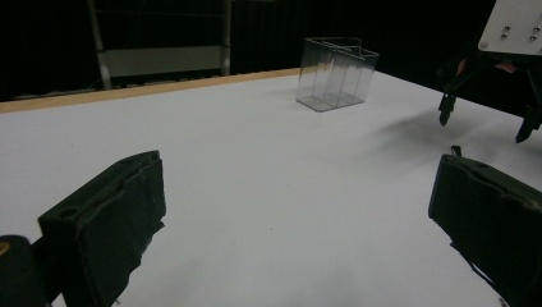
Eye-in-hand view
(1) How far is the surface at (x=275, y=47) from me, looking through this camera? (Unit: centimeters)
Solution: 247.4 cm
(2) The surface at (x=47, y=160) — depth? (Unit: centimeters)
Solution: 26.9 cm
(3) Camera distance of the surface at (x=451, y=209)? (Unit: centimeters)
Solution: 8.1 cm
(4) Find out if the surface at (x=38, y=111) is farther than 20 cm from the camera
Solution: yes
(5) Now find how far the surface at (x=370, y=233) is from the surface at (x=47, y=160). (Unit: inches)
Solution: 12.2 in
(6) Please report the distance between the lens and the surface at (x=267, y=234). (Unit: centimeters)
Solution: 21.9 cm
